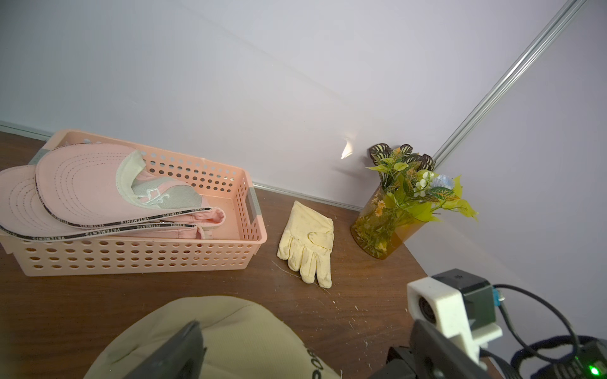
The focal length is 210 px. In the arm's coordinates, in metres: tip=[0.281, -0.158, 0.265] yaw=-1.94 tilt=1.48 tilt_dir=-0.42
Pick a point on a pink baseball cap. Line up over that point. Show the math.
Pink baseball cap: at (98, 188)
Spot straight below the gripper: below the image
Offset right in the image ≈ -0.224 m
Offset up in the image ≈ 0.197 m
Image right, in the arm's axes = (cos(yaw), sin(yaw)) = (cos(-1.94), sin(-1.94)) = (-0.361, -0.933)
Image up, in the arm's axes = (-sin(yaw), cos(yaw)) = (0.933, -0.361)
Move = offset right · image right + offset up · image up = -0.224 · (-0.361, -0.933) + 0.197 · (0.933, -0.361) = (0.265, 0.138) m
Goal = tip + move = (0.281, -0.158) + (0.265, 0.138) = (0.546, -0.020) m
Distance to move = √(0.265² + 0.138²) = 0.299 m
Lined up before moving (within 0.02 m)? 0.299 ≥ 0.02, so no
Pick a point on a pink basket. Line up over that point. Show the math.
Pink basket: at (114, 254)
Spot straight below the gripper: below the image
Offset right in the image ≈ -0.163 m
Offset up in the image ≈ 0.138 m
Image right, in the arm's axes = (cos(yaw), sin(yaw)) = (cos(-1.94), sin(-1.94)) = (-0.361, -0.933)
Image up, in the arm's axes = (-sin(yaw), cos(yaw)) = (0.933, -0.361)
Move = offset right · image right + offset up · image up = -0.163 · (-0.361, -0.933) + 0.138 · (0.933, -0.361) = (0.188, 0.102) m
Goal = tip + move = (0.281, -0.158) + (0.188, 0.102) = (0.469, -0.056) m
Distance to move = √(0.188² + 0.102²) = 0.214 m
Lined up before moving (within 0.02 m)? 0.214 ≥ 0.02, so no
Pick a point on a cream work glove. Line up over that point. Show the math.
Cream work glove: at (306, 241)
Spot straight below the gripper: below the image
Offset right in the image ≈ 0.129 m
Offset up in the image ≈ 0.346 m
Image right, in the arm's axes = (cos(yaw), sin(yaw)) = (cos(-1.94), sin(-1.94)) = (-0.361, -0.933)
Image up, in the arm's axes = (-sin(yaw), cos(yaw)) = (0.933, -0.361)
Move = offset right · image right + offset up · image up = 0.129 · (-0.361, -0.933) + 0.346 · (0.933, -0.361) = (0.276, -0.245) m
Goal = tip + move = (0.281, -0.158) + (0.276, -0.245) = (0.557, -0.403) m
Distance to move = √(0.276² + (-0.245)²) = 0.369 m
Lined up before moving (within 0.02 m)? 0.369 ≥ 0.02, so no
